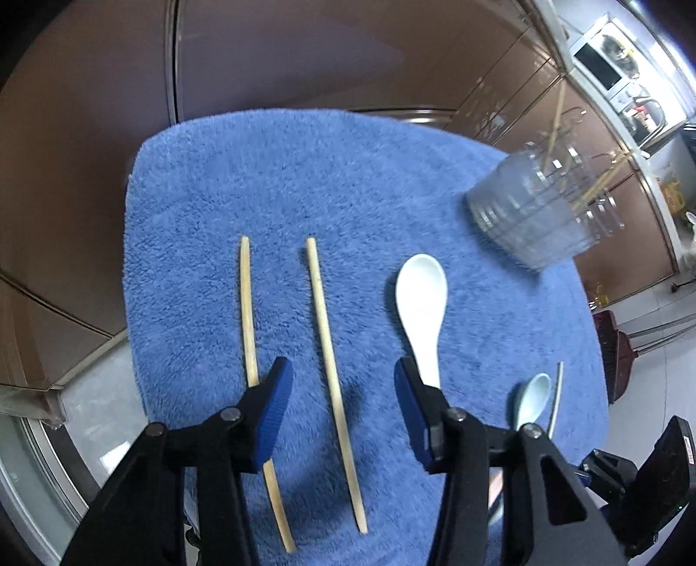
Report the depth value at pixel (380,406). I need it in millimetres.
It's roughly 149 millimetres from the lens.
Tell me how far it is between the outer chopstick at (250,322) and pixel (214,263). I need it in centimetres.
That's roughly 4.1 centimetres.
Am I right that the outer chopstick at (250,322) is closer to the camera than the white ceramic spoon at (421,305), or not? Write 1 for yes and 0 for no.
1
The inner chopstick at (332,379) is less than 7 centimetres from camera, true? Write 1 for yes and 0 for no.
0
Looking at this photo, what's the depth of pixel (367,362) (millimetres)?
It's about 155 millimetres away.
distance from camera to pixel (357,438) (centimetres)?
13.8 centimetres from the camera.
